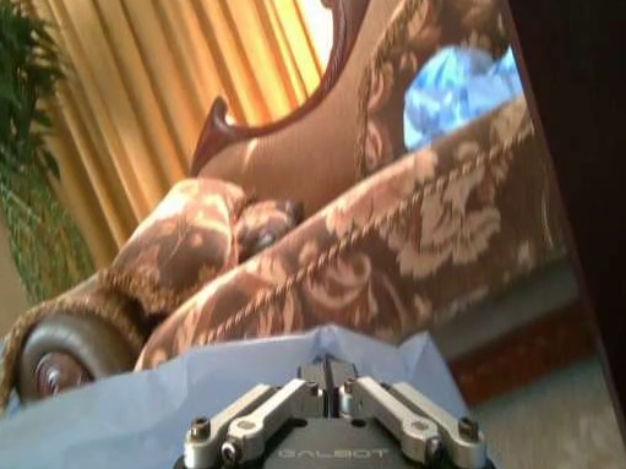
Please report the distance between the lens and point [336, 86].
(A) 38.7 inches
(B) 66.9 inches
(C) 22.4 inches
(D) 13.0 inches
B
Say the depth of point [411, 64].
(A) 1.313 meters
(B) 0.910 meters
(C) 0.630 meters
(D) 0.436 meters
A
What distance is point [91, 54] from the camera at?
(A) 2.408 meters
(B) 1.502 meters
A
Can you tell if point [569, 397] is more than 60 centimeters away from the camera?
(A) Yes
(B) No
A
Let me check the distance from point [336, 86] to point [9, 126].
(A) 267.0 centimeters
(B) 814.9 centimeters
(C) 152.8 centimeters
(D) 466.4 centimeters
C
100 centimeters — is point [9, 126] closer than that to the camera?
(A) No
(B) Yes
A
